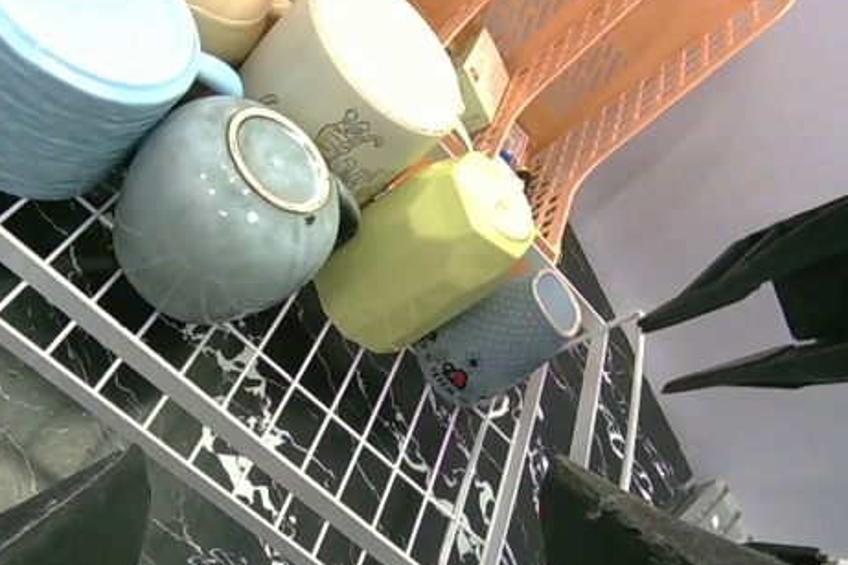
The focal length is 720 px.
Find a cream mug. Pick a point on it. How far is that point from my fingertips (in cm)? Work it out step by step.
Where the fingertips would meet: pixel (340, 468), depth ≈ 14.9 cm
Cream mug: pixel (352, 63), depth ≈ 33.3 cm
Forward = object depth − fingertip depth = 33.3 − 14.9 = 18.4 cm
Right of the fingertips ≈ 0.3 cm
Down from the fingertips ≈ -16.4 cm
Total distance = √(forward² + right² + down²) = √(18.4² + 0.3² + (-16.4)²) = 24.6 cm
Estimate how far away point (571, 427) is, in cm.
63.6
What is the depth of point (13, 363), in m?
0.34
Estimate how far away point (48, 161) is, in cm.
29.8
